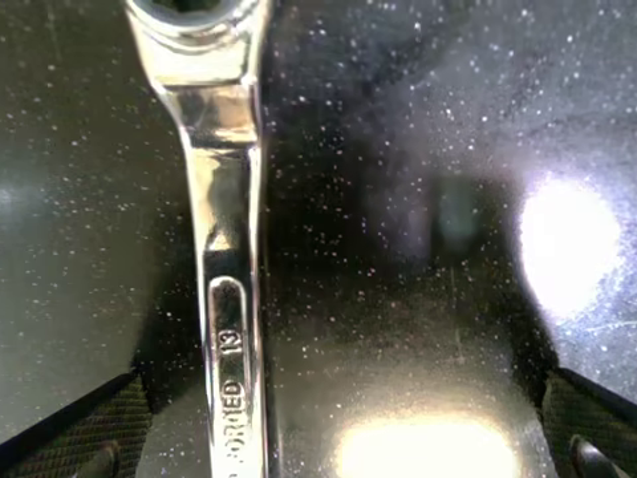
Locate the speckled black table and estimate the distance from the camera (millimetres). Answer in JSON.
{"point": [608, 108], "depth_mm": 78}

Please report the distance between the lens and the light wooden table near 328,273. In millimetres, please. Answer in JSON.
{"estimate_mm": null}

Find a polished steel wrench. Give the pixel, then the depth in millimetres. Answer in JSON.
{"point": [230, 266], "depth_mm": 84}

